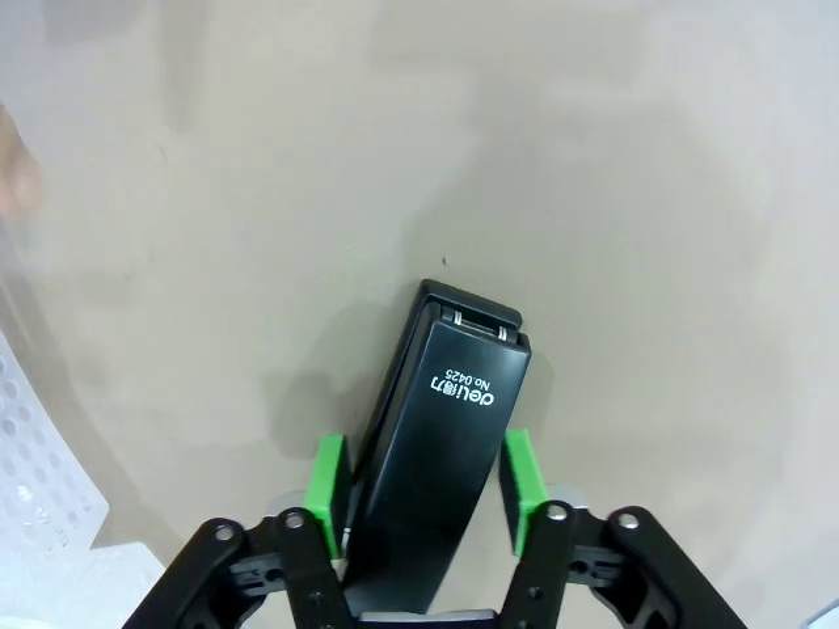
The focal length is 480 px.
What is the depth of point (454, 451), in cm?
11.7
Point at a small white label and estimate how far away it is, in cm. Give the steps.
Pixel: (459, 385)
Endpoints: (433, 377), (493, 396)
Span in pixels = √((493 - 433)² + (396 - 377)²) = 63 px
Actual span ≈ 1.6 cm
Depth = focal length × actual span / span in pixels = 480 × 1.6 / 63 = 12.2 cm
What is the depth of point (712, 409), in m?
0.159
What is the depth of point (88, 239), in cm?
13.6
